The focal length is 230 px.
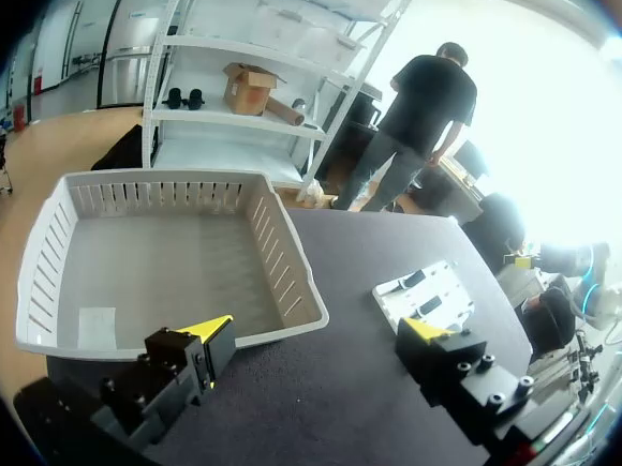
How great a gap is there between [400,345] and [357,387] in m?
0.20

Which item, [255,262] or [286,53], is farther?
[286,53]

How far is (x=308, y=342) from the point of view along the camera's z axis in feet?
0.85

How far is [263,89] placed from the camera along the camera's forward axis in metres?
1.03

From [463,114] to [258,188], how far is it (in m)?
1.32

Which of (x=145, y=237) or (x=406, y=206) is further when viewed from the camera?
(x=406, y=206)

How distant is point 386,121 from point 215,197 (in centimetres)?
124.6

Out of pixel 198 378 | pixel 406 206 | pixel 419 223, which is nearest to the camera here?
pixel 198 378

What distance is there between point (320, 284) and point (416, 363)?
0.26m

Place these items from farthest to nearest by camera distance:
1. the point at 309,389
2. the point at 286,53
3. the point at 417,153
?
the point at 417,153 > the point at 286,53 > the point at 309,389

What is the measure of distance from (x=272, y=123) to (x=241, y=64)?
425 millimetres

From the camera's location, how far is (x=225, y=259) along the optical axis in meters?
0.29

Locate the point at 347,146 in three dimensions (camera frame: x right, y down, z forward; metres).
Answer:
(0.287, -0.680, 1.659)

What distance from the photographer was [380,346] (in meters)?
0.29

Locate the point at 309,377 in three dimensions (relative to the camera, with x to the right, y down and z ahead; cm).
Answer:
(-0.2, 16.9, 22.5)

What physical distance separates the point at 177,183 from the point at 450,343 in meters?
0.34

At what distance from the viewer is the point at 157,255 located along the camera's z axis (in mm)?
250

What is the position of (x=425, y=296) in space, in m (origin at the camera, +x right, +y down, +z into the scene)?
(0.227, 0.125, 0.396)

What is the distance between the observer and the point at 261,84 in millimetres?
971

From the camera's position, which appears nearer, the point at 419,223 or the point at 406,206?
the point at 419,223

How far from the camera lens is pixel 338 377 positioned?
0.774 feet

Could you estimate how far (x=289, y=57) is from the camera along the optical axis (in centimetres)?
88.2

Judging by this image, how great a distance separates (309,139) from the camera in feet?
5.44
